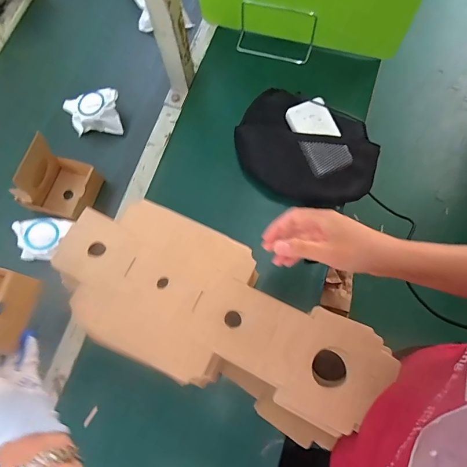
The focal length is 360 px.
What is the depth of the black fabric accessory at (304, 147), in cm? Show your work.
Endpoints: (239, 123), (372, 186)
Physical size: about 26.5 cm
Size in pixels = sqrt((372 - 239)^2 + (186 - 123)^2) = 147 px
Distance = focal length * physical size / size in pixels = 360 * 26.5 / 147 = 64.9 cm
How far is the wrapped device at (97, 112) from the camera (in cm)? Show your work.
Endpoints: (62, 109), (116, 109)
Physical size: about 10.4 cm
Size in pixels = 116 - 62 = 54 px
Distance = focal length * physical size / size in pixels = 360 * 10.4 / 54 = 69.3 cm
